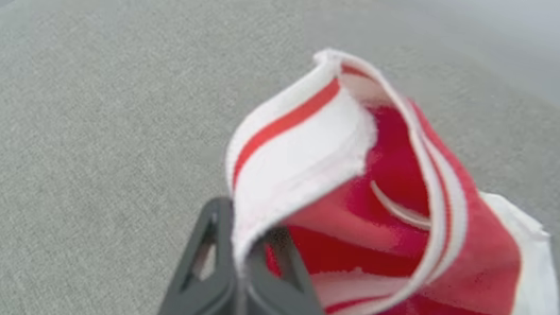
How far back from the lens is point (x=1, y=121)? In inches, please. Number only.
15
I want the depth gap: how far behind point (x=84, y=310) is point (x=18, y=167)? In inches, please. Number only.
3
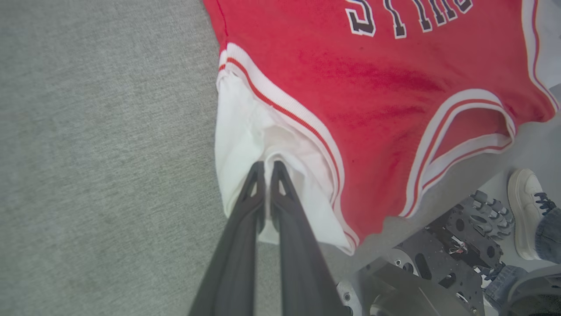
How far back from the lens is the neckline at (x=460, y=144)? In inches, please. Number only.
7
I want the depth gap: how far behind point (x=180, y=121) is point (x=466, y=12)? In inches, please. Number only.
2
